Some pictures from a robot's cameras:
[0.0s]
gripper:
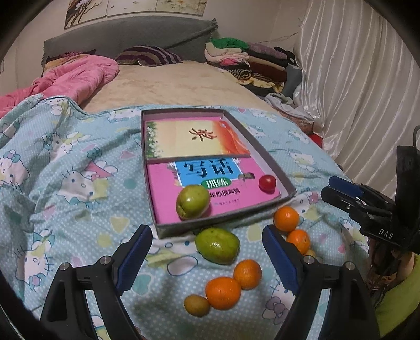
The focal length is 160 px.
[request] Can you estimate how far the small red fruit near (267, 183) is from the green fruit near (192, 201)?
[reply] 13.6 cm
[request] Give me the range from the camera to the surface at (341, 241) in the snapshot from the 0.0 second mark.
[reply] 21.4 cm
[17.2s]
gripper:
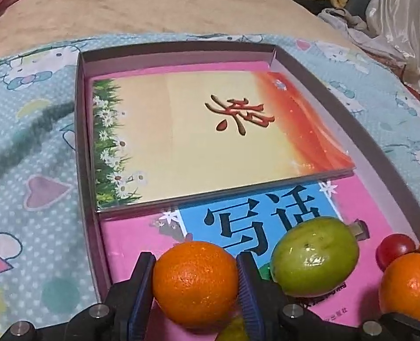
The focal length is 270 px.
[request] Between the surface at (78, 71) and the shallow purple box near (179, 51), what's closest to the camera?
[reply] the surface at (78, 71)
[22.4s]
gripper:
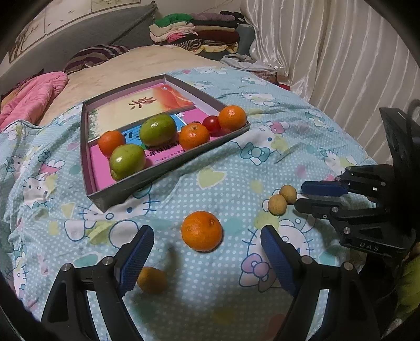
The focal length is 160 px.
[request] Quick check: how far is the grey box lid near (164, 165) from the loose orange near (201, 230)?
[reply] 7.7 cm
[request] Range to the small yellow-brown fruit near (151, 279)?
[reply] 10.9 cm
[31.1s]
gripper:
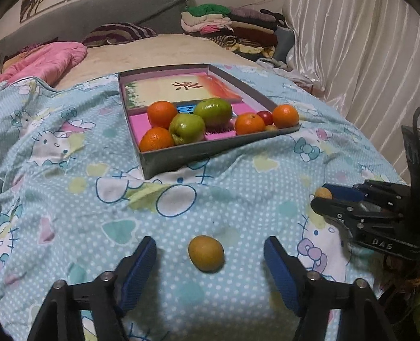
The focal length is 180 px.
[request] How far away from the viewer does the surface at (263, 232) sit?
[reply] 15.0 cm
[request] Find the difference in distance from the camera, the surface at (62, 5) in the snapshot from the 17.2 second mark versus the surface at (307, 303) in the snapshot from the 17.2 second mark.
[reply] 27.0 cm
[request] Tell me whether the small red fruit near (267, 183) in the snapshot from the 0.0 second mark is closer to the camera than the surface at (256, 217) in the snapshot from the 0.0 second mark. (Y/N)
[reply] N
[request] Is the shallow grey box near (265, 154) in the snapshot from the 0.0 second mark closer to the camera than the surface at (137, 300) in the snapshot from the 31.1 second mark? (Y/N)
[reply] N
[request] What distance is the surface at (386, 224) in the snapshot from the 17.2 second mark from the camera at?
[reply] 18.6 cm
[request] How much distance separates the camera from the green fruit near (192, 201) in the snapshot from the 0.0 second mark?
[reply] 18.6 cm
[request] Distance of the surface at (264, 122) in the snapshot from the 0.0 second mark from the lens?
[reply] 48.1 cm
